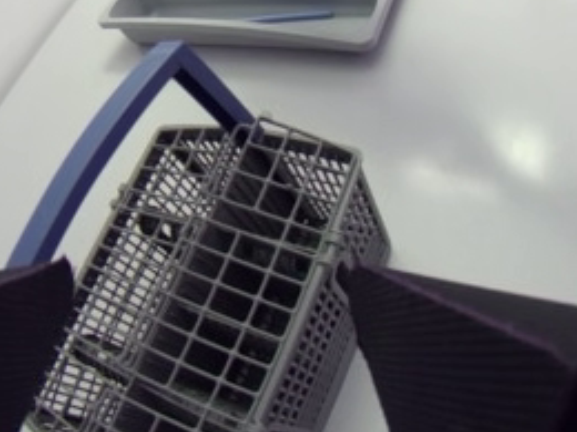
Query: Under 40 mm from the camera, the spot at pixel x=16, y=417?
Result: no
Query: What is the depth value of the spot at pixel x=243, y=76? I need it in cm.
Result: 51 cm
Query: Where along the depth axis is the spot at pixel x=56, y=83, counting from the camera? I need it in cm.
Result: 64 cm
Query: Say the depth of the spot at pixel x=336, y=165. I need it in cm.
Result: 28 cm
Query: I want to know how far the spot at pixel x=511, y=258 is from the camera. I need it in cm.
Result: 33 cm
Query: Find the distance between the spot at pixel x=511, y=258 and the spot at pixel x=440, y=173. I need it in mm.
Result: 89 mm
